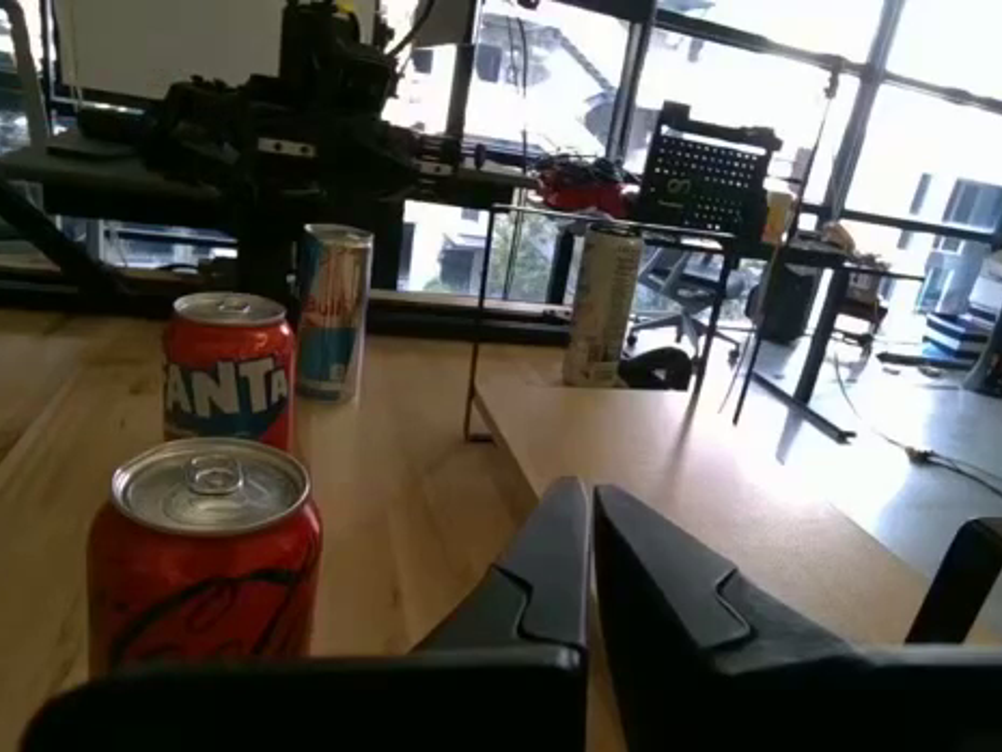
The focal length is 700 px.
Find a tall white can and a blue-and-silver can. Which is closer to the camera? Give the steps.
Tall white can: pixel (608, 268), depth ≈ 65.5 cm
Blue-and-silver can: pixel (337, 246), depth ≈ 52.2 cm
Compare the depths: 52.2 < 65.5
Answer: blue-and-silver can
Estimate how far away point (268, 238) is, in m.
0.667
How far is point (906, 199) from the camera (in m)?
4.463
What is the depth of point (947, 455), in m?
3.175
